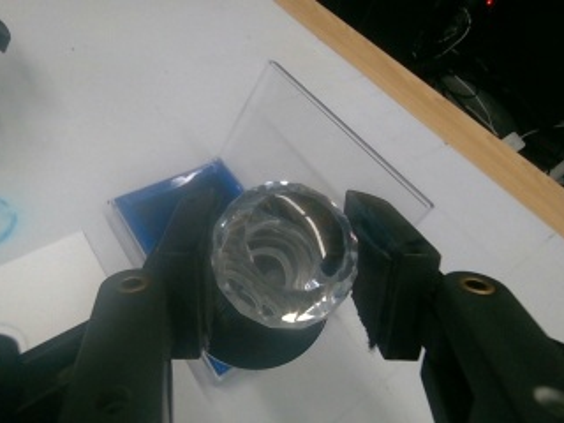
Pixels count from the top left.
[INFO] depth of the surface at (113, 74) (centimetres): 34.8
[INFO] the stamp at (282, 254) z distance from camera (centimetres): 8.8
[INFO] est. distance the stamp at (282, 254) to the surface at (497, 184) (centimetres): 37.7
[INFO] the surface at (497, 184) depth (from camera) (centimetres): 39.7
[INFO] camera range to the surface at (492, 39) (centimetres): 176.8
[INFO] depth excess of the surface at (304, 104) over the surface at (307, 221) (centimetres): 14.9
